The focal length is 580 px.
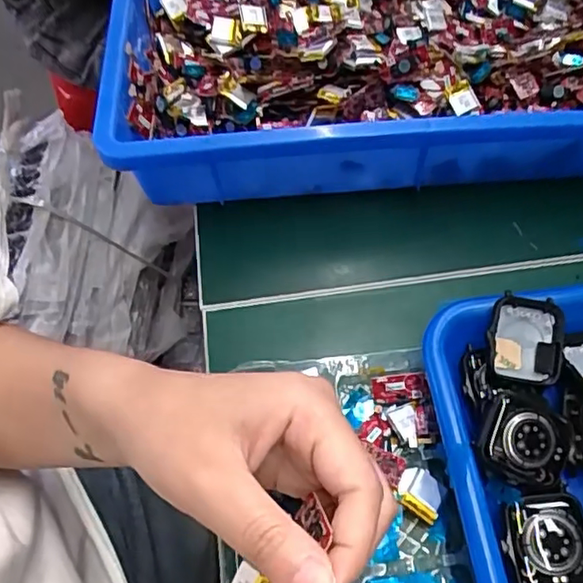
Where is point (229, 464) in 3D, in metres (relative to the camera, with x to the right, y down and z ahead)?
(-0.020, 0.057, 0.192)

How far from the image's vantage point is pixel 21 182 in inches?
31.85

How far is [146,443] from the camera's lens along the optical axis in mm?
206

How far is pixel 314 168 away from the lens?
341mm

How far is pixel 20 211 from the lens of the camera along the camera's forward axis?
0.760 metres

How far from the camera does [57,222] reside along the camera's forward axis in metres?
0.768

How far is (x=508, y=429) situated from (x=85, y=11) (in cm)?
91.0

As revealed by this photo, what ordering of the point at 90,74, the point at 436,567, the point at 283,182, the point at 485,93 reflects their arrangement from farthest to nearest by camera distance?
the point at 90,74
the point at 485,93
the point at 283,182
the point at 436,567

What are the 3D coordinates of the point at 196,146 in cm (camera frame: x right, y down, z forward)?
(-5.0, -7.7, 32.2)

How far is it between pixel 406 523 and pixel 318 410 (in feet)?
0.359

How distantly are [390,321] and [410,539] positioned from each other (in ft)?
0.409

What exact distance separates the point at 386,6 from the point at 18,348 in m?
0.341

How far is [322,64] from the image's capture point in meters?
0.387

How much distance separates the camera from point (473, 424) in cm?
25.8

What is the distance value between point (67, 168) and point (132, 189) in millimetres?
90

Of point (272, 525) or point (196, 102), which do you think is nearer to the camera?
point (272, 525)

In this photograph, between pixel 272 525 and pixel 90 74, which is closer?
pixel 272 525

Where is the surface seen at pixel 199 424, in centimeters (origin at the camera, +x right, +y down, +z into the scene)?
(-3.1, 4.6, 20.1)

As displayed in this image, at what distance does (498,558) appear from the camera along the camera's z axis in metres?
0.237

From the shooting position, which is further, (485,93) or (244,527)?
(485,93)

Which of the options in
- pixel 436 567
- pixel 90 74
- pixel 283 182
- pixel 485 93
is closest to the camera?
pixel 436 567

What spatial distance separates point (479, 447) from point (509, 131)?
6.86 inches

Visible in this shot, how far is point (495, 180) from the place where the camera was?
366 mm
